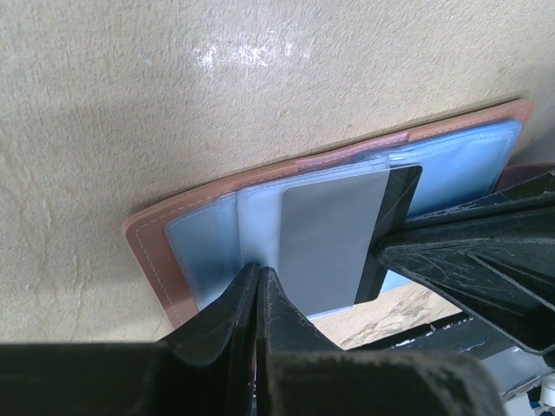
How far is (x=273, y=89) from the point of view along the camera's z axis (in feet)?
0.34

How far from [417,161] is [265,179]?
6.0 cm

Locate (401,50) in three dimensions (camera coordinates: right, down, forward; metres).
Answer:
(0.037, -0.047, 0.111)

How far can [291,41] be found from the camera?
0.10 m

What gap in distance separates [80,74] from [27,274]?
0.07 metres

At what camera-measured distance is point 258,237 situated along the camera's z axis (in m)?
0.14

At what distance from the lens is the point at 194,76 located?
0.09 meters

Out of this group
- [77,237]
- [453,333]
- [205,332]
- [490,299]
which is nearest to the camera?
[205,332]

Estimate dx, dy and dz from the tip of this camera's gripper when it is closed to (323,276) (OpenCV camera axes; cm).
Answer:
(2.8, 0.5, 1.8)

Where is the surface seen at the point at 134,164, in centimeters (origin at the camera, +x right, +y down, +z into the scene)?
(-4.0, -1.2, 10.4)

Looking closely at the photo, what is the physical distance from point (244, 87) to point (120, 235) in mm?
61

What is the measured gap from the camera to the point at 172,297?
0.14m

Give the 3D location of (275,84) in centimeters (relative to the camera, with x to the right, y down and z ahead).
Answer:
(-0.1, -3.4, 10.4)

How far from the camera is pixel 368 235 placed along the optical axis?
15.6 cm

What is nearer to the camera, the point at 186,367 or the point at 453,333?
the point at 186,367

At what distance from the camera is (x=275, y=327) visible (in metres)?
0.08

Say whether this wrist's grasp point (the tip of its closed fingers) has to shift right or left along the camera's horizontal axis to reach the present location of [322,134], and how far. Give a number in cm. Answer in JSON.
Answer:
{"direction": "right", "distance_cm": 2.2}

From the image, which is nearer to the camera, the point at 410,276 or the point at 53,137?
the point at 53,137

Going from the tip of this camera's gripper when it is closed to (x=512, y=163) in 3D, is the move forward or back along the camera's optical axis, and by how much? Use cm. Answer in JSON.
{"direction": "forward", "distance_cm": 3.0}

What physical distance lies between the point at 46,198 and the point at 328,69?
86 mm

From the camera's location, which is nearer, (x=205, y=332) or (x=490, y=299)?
(x=205, y=332)

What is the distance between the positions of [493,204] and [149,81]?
0.13 m

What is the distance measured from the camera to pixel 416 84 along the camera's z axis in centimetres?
12.3

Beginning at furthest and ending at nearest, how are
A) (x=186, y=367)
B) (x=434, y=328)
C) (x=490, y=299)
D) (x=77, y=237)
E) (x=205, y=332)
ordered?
(x=434, y=328) → (x=490, y=299) → (x=77, y=237) → (x=205, y=332) → (x=186, y=367)

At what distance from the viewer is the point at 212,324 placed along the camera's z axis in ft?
0.28

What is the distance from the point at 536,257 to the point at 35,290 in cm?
17.9

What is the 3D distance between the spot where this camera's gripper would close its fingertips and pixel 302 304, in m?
0.04
